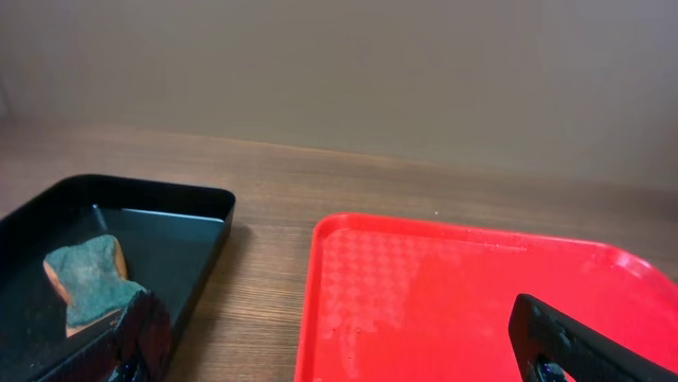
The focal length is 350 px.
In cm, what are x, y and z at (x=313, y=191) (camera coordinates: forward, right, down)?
(48.8, -3.8, -0.1)

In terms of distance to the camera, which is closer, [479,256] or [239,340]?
[239,340]

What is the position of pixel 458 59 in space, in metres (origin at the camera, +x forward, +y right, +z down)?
(0.546, 0.188, -0.210)

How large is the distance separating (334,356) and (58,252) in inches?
9.35

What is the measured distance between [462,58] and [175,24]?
44.7 centimetres

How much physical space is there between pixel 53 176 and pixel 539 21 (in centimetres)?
71.6

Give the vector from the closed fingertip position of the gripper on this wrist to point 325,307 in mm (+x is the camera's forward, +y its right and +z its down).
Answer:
(213, -12, 69)

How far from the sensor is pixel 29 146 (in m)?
0.494

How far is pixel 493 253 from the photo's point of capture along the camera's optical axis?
0.414m

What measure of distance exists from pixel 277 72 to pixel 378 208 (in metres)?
0.278

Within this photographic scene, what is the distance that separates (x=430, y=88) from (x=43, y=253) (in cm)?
54.5

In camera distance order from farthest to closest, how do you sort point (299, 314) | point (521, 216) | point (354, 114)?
point (354, 114) → point (521, 216) → point (299, 314)

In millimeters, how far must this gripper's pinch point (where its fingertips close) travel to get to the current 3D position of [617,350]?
62

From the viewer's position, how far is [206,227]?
38.1 cm

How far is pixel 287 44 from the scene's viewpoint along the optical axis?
53.3cm

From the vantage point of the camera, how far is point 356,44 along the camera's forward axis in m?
0.534

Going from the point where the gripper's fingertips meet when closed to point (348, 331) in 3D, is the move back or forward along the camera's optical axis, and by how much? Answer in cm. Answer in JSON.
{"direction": "forward", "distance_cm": 19.4}

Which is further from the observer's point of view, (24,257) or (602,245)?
(602,245)

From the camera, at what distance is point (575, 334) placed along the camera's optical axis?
70 mm

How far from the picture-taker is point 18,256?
30.8 centimetres

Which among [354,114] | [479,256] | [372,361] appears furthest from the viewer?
[354,114]

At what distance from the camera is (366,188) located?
514 mm

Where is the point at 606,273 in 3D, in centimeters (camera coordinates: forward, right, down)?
(40.9, 32.0, 9.7)

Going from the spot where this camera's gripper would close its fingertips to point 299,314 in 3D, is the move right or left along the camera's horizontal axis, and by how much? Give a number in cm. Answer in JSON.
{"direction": "left", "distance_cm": 3.5}

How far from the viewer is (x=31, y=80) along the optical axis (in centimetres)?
55.7

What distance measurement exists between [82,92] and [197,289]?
0.492m

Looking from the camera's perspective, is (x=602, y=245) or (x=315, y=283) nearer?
(x=315, y=283)
